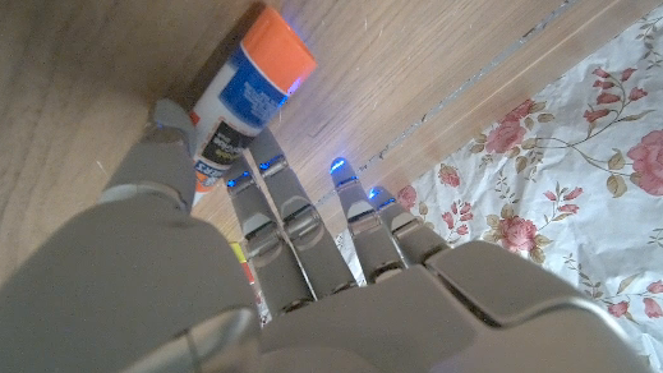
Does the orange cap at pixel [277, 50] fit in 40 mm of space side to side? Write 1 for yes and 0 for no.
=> 1
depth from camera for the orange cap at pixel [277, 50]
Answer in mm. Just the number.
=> 106
